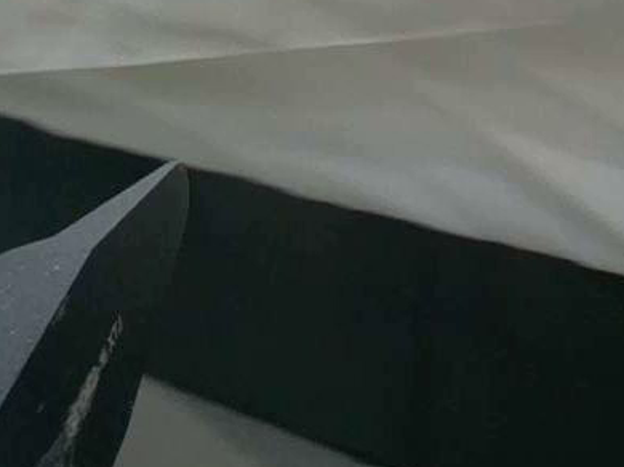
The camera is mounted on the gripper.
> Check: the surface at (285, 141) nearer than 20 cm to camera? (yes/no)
no
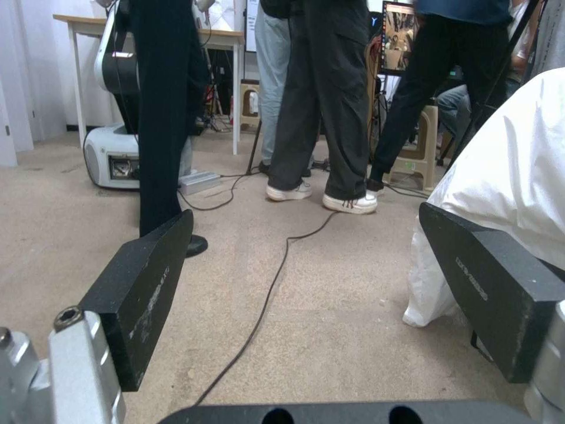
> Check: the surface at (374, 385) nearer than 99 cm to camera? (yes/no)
yes
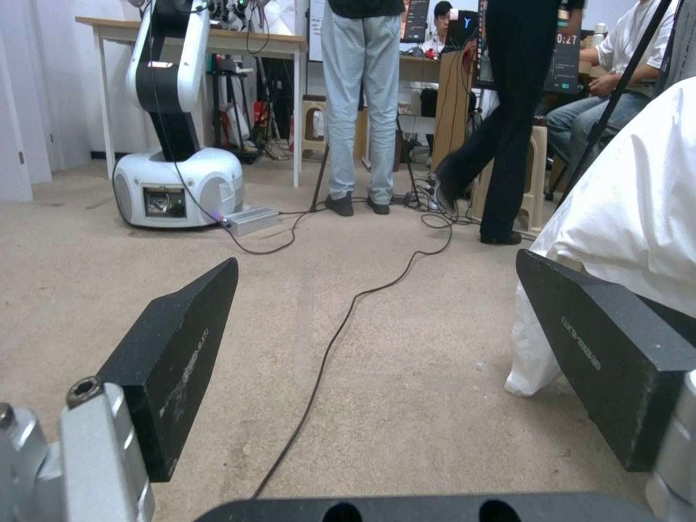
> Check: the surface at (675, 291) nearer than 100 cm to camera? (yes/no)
yes
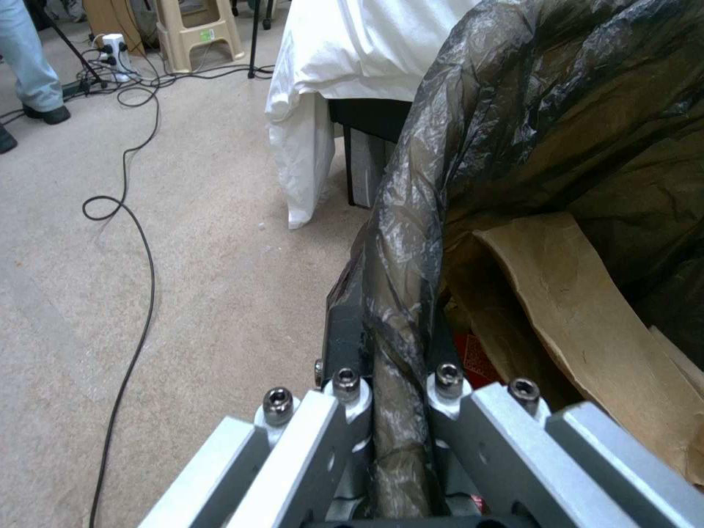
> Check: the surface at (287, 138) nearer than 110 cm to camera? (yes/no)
yes
